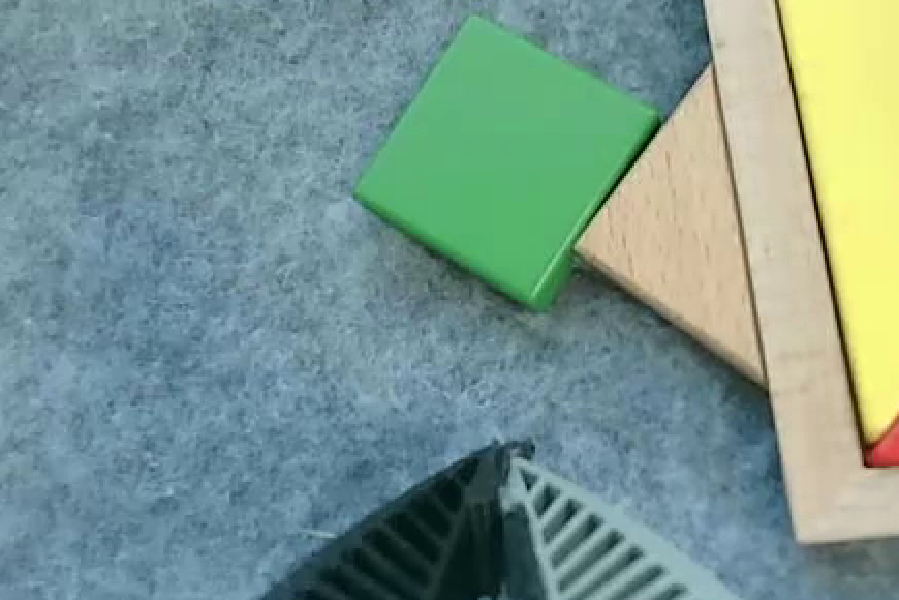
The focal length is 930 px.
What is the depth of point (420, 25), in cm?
16.1
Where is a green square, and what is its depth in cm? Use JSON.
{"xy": [511, 145], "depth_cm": 14.1}
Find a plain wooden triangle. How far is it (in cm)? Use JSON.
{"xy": [662, 238], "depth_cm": 13.4}
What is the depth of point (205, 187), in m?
0.167
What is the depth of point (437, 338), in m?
0.150
